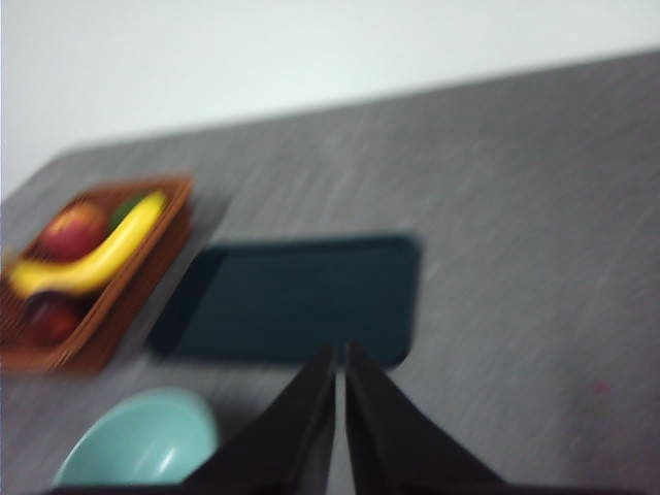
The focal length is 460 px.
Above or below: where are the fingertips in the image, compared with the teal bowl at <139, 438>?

In the image, the fingertips are above the teal bowl at <139, 438>.

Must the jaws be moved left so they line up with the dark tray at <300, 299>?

Yes

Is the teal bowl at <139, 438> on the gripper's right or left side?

My answer: left.

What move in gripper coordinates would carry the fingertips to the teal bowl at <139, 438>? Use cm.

Move 15.1 cm left, 19.2 cm down and 17.3 cm forward.

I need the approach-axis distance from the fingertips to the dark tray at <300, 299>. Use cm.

30.2 cm from the fingertips.

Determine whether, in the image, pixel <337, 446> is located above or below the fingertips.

In the image, pixel <337, 446> is below the fingertips.

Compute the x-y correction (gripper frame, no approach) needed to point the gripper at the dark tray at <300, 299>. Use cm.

You'd move 3.7 cm left and 14.2 cm down.

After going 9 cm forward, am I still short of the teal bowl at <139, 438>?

Yes

